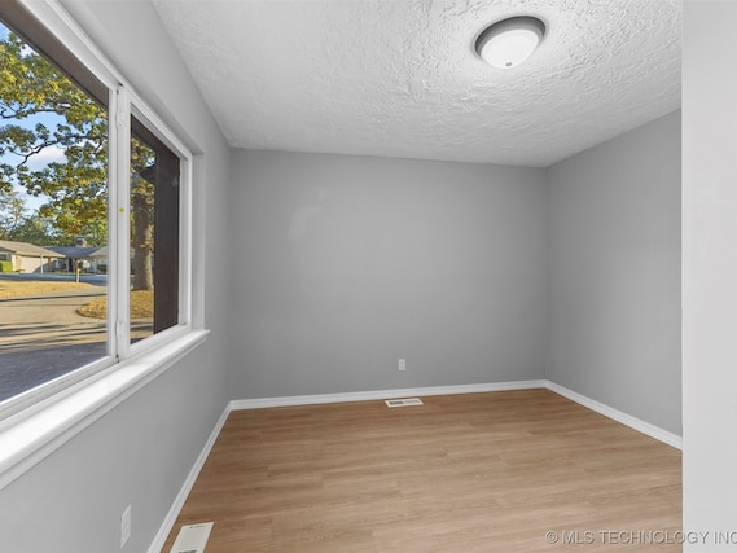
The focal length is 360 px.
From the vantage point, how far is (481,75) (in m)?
2.19

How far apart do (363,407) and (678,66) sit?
339 centimetres

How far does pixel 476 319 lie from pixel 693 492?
126 inches

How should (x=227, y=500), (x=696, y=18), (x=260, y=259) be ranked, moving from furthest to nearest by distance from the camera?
(x=260, y=259) > (x=227, y=500) > (x=696, y=18)

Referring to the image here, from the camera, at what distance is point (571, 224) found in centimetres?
372

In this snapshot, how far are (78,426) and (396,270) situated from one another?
2.97 m

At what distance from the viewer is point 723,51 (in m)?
0.70

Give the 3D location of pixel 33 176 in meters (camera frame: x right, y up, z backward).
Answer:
(-1.00, 0.30, -1.07)

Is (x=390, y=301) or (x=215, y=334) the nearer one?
(x=215, y=334)

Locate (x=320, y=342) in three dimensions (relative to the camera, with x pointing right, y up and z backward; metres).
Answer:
(-0.48, -0.66, -3.60)

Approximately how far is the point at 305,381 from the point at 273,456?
3.47 ft

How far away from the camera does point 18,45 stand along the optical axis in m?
1.01

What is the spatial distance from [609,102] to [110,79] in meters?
3.00

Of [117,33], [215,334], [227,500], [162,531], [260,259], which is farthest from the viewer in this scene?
[260,259]

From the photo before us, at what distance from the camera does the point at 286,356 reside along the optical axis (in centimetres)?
354

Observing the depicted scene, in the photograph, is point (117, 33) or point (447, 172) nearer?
point (117, 33)

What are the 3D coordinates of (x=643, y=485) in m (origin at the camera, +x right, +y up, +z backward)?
(1.68, -1.28, -2.22)

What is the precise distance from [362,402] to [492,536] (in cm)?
195

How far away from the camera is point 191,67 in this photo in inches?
83.1

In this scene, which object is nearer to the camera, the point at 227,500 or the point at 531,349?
the point at 227,500

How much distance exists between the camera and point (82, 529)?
3.67 ft

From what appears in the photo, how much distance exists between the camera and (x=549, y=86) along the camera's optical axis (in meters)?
2.33

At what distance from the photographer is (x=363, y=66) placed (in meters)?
2.12
